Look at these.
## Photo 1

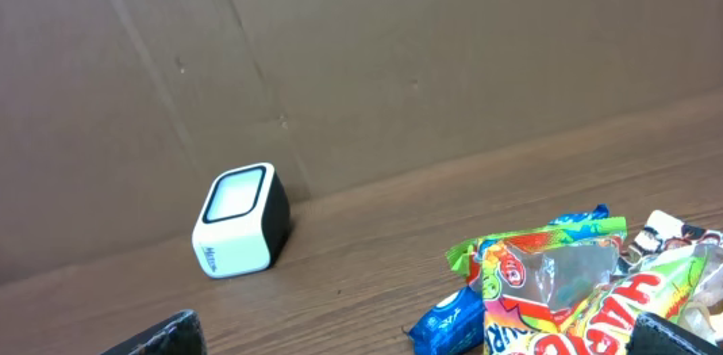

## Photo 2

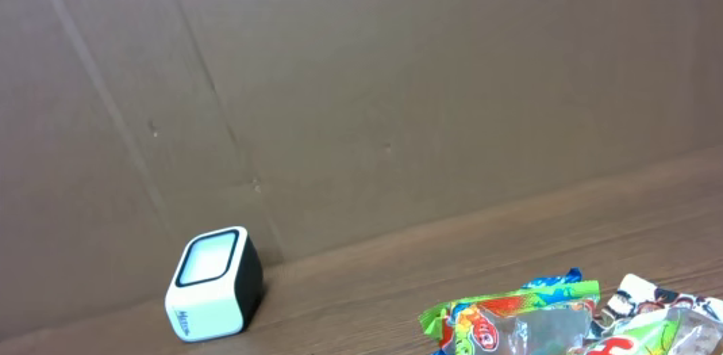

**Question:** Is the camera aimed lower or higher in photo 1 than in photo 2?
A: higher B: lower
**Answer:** B: lower

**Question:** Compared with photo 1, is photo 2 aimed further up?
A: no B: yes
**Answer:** B: yes

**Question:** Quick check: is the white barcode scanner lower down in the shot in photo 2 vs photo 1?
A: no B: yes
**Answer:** B: yes

